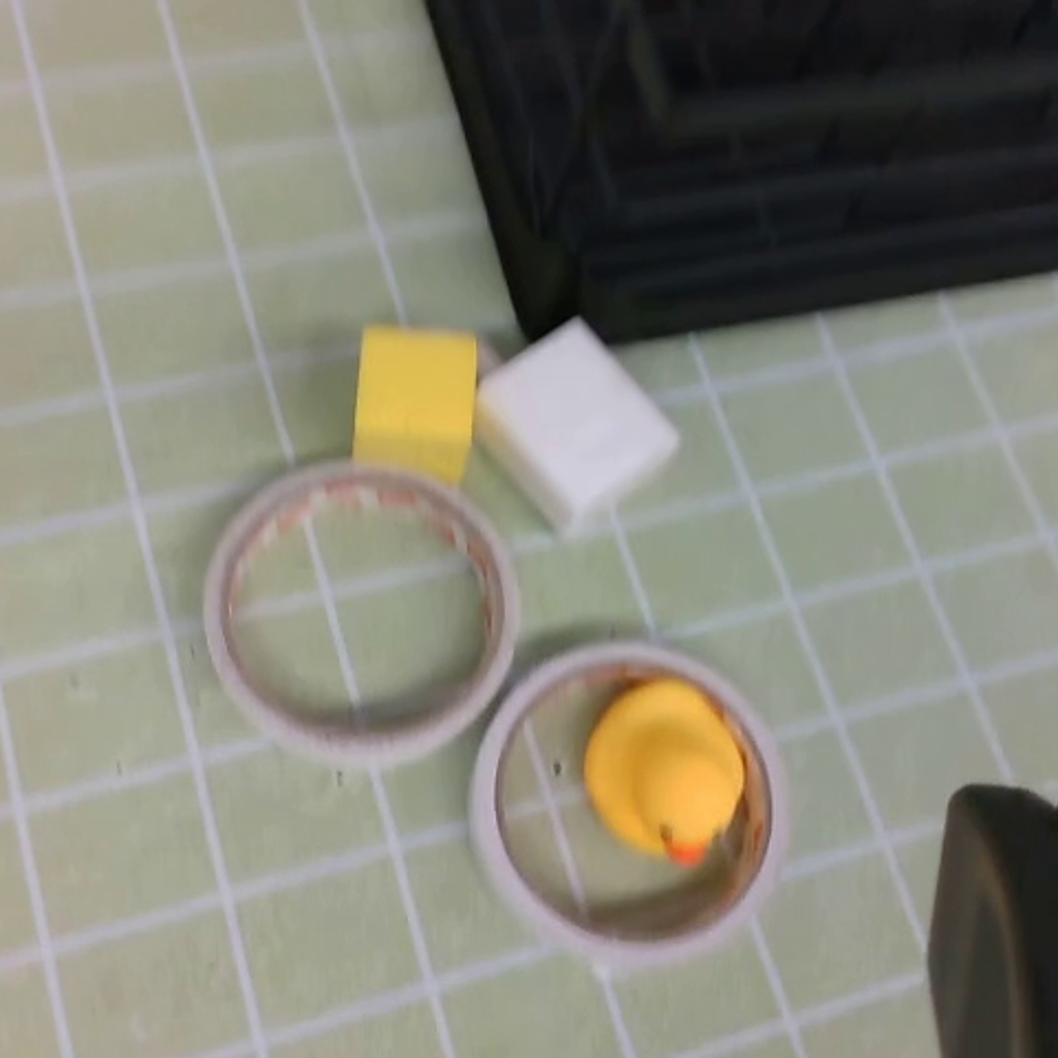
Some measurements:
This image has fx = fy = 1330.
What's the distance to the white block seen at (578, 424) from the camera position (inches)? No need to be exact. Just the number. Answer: 17
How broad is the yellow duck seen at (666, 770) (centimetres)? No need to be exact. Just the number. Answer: 5
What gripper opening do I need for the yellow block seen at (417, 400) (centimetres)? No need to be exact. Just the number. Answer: 4
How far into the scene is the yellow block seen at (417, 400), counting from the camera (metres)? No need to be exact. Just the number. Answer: 0.41
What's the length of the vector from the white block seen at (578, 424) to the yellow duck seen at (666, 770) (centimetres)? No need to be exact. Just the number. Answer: 11
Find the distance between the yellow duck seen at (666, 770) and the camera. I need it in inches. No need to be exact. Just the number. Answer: 15
